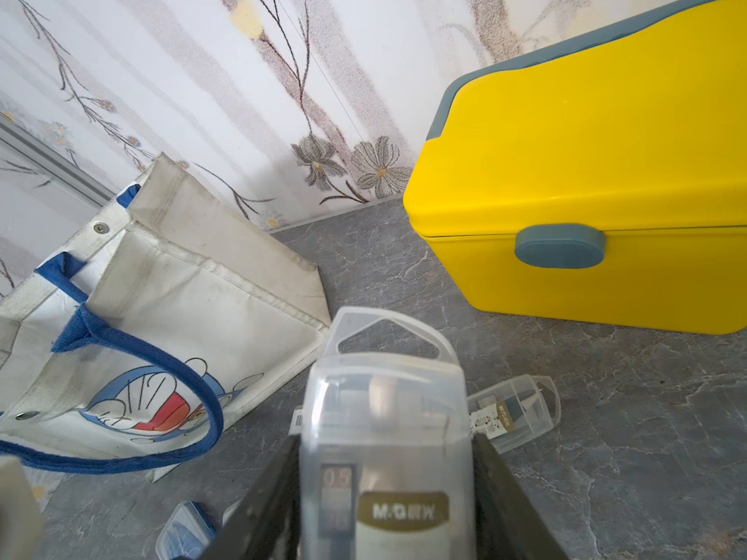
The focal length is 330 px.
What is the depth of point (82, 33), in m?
0.46
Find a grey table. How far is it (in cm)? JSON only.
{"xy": [644, 443], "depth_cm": 22.3}
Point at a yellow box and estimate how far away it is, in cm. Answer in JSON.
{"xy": [618, 186], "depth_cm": 16.5}
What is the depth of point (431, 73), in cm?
38.8
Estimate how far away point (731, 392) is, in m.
0.21
